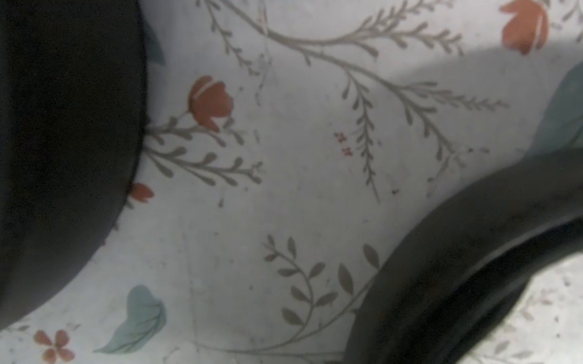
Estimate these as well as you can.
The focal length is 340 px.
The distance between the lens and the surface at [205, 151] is 95 millimetres.
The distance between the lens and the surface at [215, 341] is 106 millimetres.
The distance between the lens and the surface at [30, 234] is 77 millimetres.
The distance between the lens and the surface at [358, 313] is 93 millimetres.
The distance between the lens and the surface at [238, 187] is 95 millimetres.
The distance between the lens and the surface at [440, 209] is 80 millimetres.
